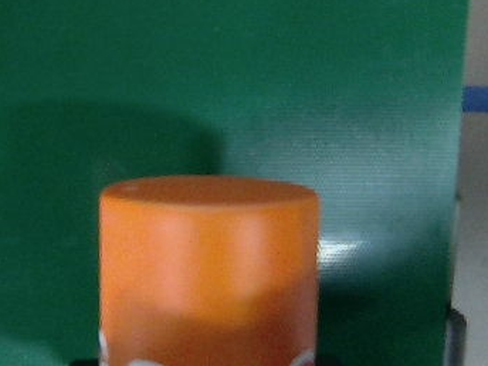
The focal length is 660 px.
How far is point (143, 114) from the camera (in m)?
0.17
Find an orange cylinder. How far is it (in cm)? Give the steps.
Location: (209, 273)
Endpoints: (101, 334), (315, 334)
Size in the image = 315 - 101 = 214 px
True size: about 4.3 cm
Depth = focal length * true size / size in the image = 660 * 4.3 / 214 = 13.3 cm
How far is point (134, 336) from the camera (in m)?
0.13
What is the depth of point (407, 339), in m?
0.18
